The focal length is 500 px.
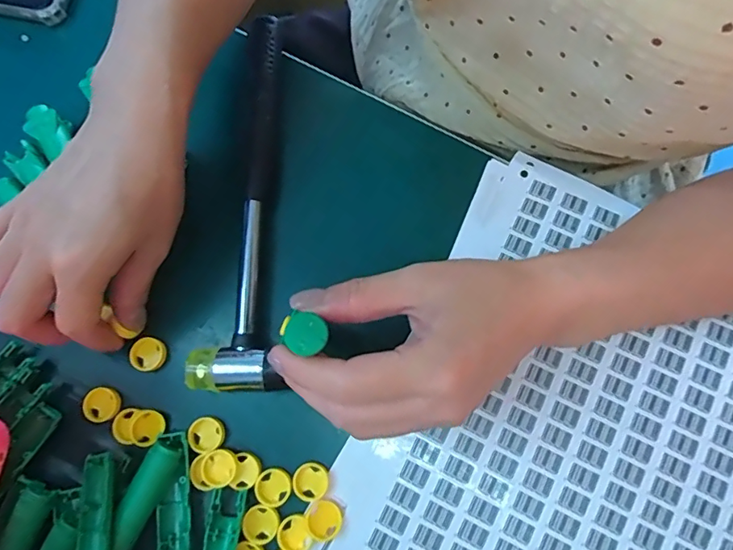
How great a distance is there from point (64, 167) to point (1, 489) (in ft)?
0.599

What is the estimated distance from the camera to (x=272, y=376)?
27.5cm

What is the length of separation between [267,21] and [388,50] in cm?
10.3

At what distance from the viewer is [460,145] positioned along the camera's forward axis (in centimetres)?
31.8

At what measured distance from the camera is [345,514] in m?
0.272

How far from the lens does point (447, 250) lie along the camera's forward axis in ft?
0.988

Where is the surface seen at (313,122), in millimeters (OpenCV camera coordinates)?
(-35, -99, 327)

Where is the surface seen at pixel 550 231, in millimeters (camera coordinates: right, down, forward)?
(110, -26, 297)

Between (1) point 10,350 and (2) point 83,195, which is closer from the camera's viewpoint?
(2) point 83,195

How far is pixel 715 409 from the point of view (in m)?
0.268

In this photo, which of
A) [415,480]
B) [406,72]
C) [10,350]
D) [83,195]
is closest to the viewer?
[83,195]

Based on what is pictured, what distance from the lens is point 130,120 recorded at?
240mm

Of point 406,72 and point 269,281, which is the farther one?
point 406,72

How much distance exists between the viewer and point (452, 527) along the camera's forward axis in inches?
10.49

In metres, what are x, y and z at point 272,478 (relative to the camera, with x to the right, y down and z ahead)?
(-0.052, 0.113, 0.279)

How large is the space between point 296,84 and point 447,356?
22.4 centimetres

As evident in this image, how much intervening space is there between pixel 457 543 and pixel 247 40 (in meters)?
0.332

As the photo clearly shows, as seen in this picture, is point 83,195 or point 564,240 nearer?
point 83,195

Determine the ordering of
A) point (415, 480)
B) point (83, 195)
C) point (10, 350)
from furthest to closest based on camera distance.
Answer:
1. point (10, 350)
2. point (415, 480)
3. point (83, 195)

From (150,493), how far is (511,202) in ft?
0.869

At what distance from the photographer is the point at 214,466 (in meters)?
0.277

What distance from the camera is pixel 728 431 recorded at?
266mm

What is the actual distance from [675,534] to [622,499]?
0.030 m
